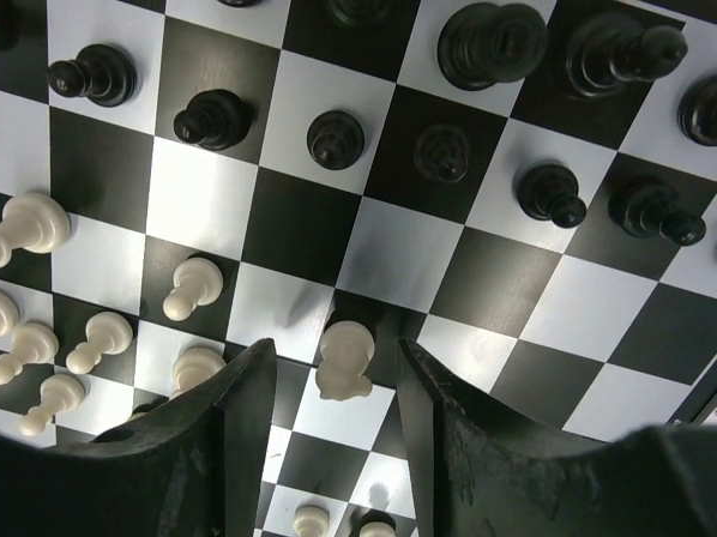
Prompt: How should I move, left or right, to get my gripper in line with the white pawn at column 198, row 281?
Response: left

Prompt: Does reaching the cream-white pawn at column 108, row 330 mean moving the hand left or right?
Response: left

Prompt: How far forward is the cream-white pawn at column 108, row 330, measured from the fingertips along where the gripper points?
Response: around 1.3 cm

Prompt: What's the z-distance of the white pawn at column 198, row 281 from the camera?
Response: around 14.6 cm

